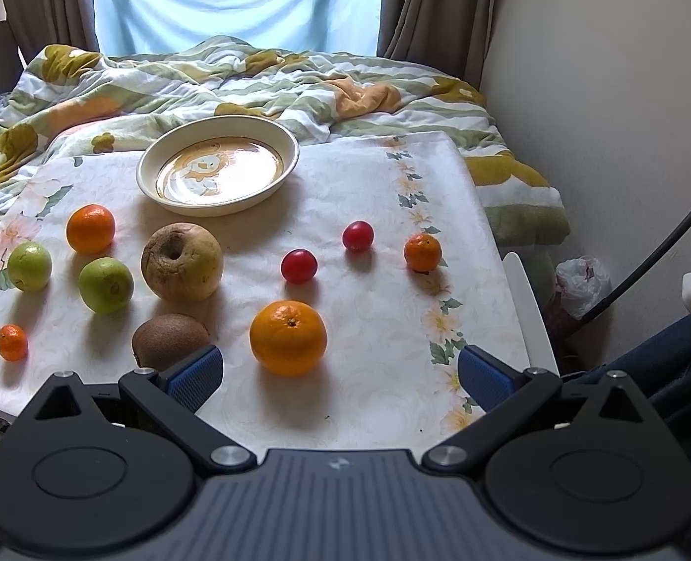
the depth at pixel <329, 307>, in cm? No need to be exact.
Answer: about 32 cm
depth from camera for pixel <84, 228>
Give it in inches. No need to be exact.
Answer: about 12 in
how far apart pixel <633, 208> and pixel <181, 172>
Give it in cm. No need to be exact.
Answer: about 84 cm
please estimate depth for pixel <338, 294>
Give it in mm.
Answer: about 332 mm
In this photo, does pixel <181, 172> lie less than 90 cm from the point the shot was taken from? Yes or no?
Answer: yes
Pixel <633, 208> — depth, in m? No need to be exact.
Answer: about 0.60 m
